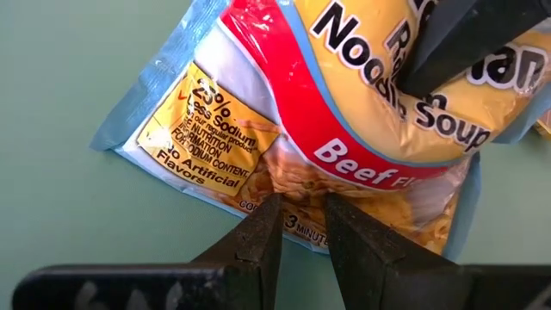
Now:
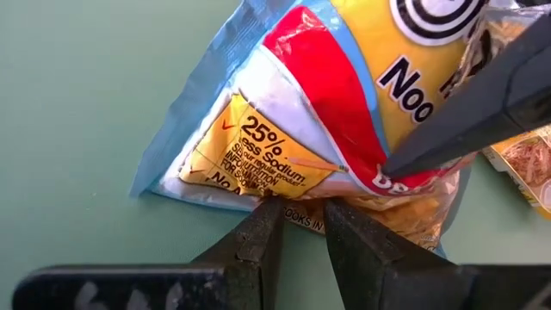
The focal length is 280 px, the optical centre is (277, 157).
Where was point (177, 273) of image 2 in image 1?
on the gripper
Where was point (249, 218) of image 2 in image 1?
on the gripper
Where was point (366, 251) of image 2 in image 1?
on the gripper
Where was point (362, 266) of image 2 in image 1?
on the gripper
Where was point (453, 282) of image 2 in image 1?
on the gripper
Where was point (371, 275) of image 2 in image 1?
on the gripper
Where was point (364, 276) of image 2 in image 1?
on the gripper
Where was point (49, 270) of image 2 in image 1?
on the gripper
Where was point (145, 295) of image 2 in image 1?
on the gripper
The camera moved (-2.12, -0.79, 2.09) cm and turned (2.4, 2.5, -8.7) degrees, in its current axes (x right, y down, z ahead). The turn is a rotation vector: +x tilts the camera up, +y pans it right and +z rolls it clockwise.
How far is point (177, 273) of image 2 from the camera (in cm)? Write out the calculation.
In image 1: it moves with the camera, so can't triangulate
Depth ≈ 3.5 cm
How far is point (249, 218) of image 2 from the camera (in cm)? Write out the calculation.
In image 1: it moves with the camera, so can't triangulate
Depth ≈ 8.3 cm
